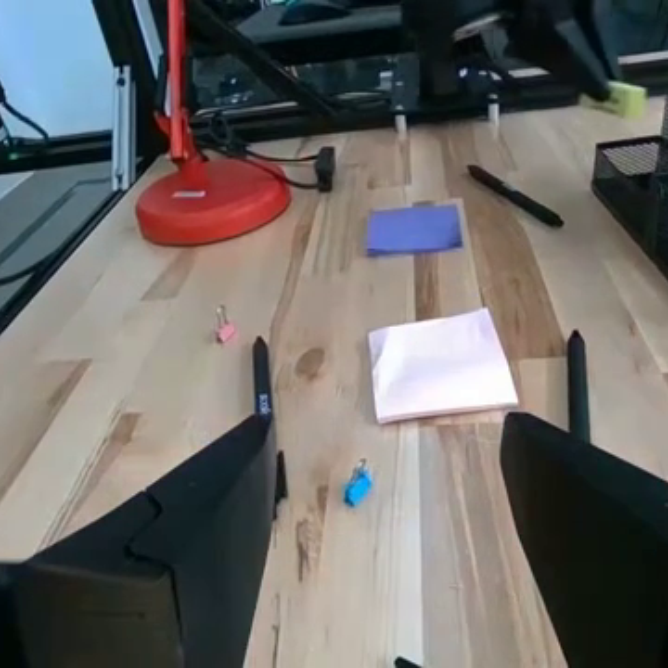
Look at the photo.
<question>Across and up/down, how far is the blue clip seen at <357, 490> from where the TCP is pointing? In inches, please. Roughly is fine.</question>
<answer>Left by 0 inches, then down by 5 inches</answer>
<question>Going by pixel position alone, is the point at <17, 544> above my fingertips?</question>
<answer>No</answer>
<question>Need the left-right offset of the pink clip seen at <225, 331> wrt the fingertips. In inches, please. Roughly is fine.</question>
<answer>Left by 4 inches</answer>
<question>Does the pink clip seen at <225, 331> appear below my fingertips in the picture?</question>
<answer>No</answer>
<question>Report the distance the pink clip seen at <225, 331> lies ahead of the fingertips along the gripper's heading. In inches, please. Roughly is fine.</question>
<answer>Around 12 inches</answer>
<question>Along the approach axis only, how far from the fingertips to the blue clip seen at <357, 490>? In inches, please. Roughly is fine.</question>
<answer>Around 6 inches</answer>
